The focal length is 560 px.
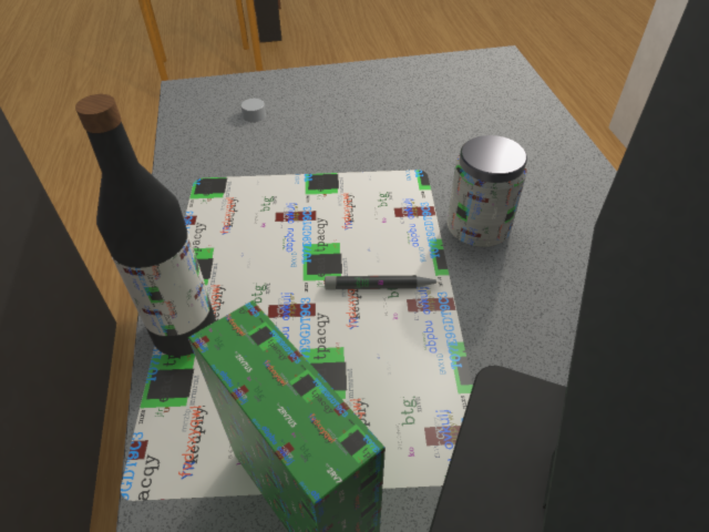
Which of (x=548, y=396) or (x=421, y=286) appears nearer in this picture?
(x=548, y=396)

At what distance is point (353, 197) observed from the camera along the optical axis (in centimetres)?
82.2

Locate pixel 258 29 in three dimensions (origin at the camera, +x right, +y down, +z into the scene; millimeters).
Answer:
(-448, -1106, 2611)

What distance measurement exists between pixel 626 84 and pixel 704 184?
2.007 m

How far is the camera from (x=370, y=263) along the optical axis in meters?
0.733

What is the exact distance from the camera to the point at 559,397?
23.09 inches

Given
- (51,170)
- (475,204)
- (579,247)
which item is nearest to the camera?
(475,204)

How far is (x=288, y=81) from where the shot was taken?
1051mm

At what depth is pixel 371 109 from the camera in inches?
38.72

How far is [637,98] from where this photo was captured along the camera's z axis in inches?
76.96

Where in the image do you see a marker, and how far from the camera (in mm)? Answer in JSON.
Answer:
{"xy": [377, 282], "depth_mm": 691}

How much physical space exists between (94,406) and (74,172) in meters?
1.044

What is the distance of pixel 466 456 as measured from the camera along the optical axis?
545mm

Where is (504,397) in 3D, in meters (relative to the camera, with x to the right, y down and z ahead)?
(0.158, 0.138, 0.587)

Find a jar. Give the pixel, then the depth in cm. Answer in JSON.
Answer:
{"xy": [486, 190], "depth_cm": 67.4}

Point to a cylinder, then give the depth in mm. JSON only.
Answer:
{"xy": [253, 110], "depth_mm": 943}

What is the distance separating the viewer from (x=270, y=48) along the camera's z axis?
8.614 feet

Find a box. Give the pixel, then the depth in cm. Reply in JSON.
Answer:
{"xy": [290, 427], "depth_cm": 36.0}

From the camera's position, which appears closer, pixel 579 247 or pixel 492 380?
pixel 492 380

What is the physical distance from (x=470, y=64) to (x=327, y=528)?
3.097 ft

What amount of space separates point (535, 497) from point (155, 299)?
41.2 centimetres
